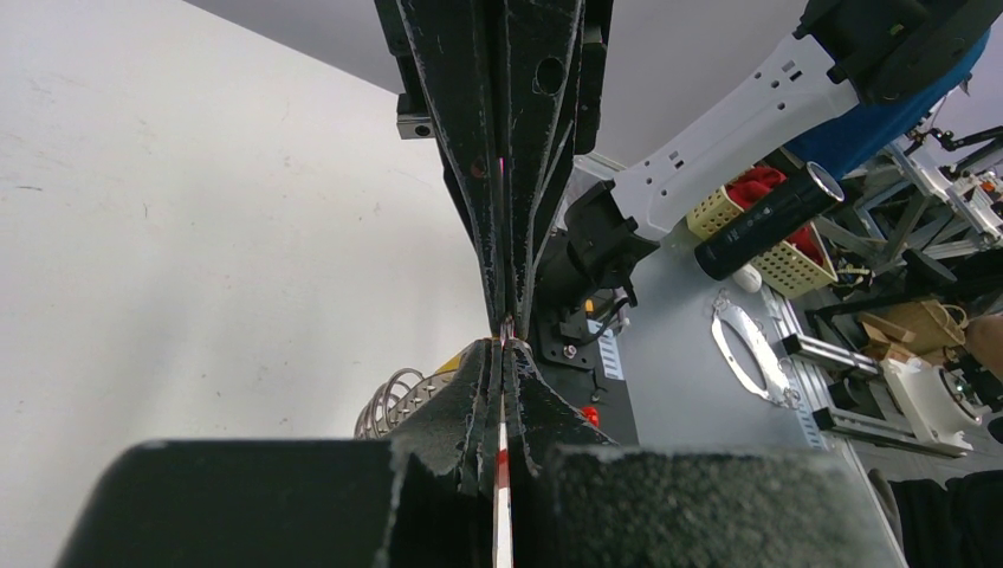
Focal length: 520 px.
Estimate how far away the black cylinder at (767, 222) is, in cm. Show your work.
True size ≈ 6.5 cm
Edge pixels: (755, 204), (780, 241)
Size in the image = √((780 − 755)² + (241 − 204)²) = 45 px
Distance = focal length × true size / size in the image = 520 × 6.5 / 45 = 75.1 cm
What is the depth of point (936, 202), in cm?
276.4
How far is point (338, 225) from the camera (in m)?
0.489
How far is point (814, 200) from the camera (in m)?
0.696
